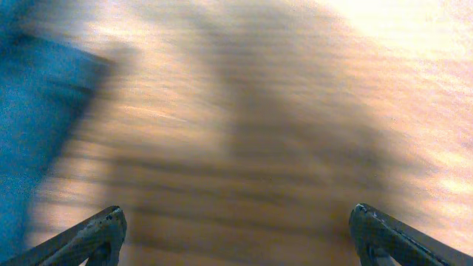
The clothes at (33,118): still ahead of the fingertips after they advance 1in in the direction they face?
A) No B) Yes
B)
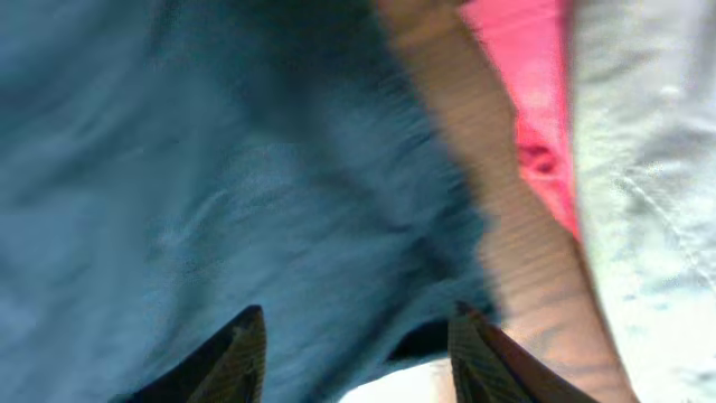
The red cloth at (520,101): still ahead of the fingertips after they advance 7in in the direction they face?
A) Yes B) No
B)
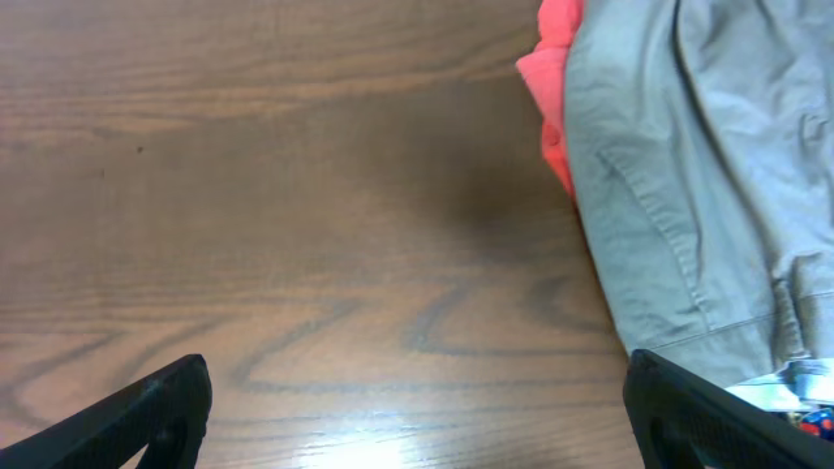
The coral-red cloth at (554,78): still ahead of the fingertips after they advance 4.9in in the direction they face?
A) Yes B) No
A)
